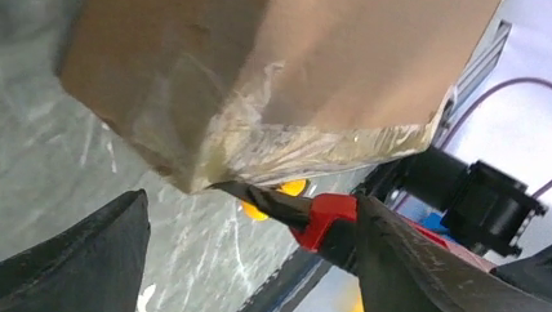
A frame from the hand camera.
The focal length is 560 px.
From the viewpoint of this photo, the spot at pixel (x=280, y=134) is 7.1 in away.
From the lens, the spot at pixel (x=455, y=188) is about 23.5 in away.
The distance from the camera to the spot at pixel (x=543, y=141) comes out to 33.5 in.
From where the picture was taken, the spot at pixel (x=441, y=74) is about 12.2 in away.
From the lens, the spot at pixel (x=116, y=1) is about 6.5 in away.
From the lens, the spot at pixel (x=70, y=107) is about 7.5 in away.
